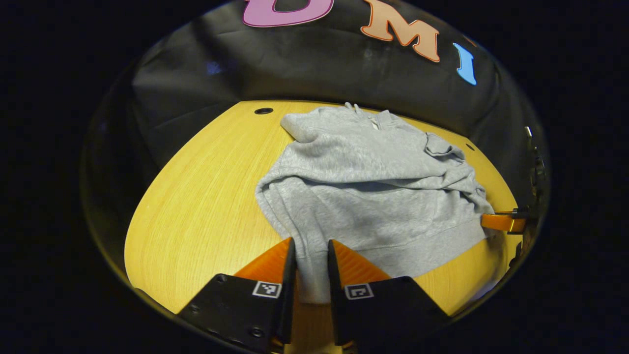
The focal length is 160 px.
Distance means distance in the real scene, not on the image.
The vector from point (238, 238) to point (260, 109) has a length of 15 inches.
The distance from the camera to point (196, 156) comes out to 9 inches.
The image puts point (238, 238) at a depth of 6 inches.
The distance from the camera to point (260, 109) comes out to 15 inches.
